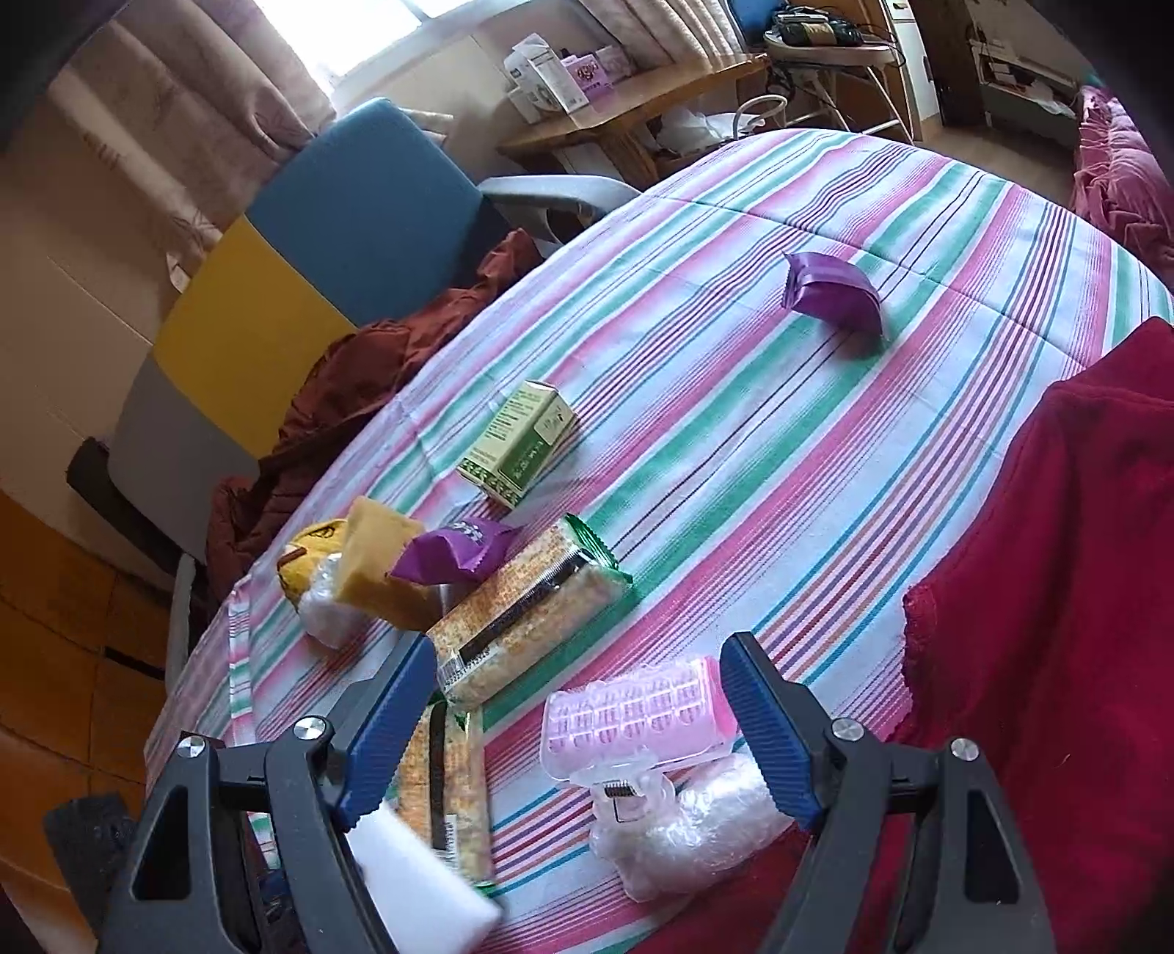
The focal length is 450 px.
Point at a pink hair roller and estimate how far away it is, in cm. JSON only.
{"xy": [639, 720], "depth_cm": 13.5}
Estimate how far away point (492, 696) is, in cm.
21.2
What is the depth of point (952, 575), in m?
0.111
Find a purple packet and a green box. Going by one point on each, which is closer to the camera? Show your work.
Purple packet: pixel (833, 294), depth: about 18.8 cm
Green box: pixel (518, 445), depth: about 25.0 cm
Comparison: 18.8 < 25.0
Closer: purple packet
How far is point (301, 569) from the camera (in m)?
0.292
